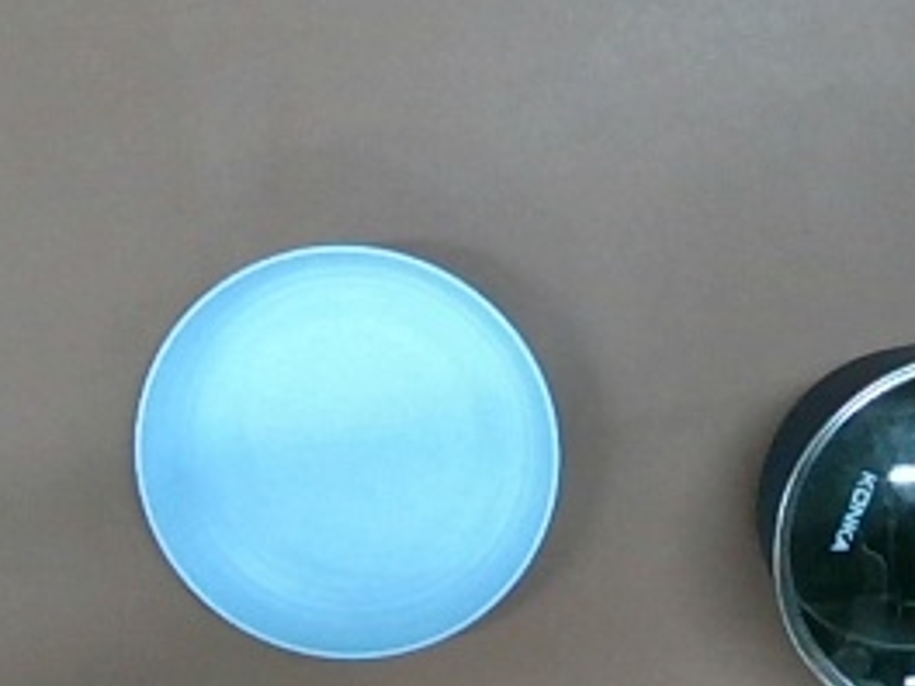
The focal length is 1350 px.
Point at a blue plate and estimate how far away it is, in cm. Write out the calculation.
Location: (348, 427)
Endpoints: (136, 452), (556, 452)
Size in the image = 556 - 136 = 420 px
Actual size: about 20.0 cm
Depth = focal length * actual size / size in the image = 1350 * 20.0 / 420 = 64.3 cm
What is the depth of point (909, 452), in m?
0.556
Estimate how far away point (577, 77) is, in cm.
63.0
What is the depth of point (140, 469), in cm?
63.7
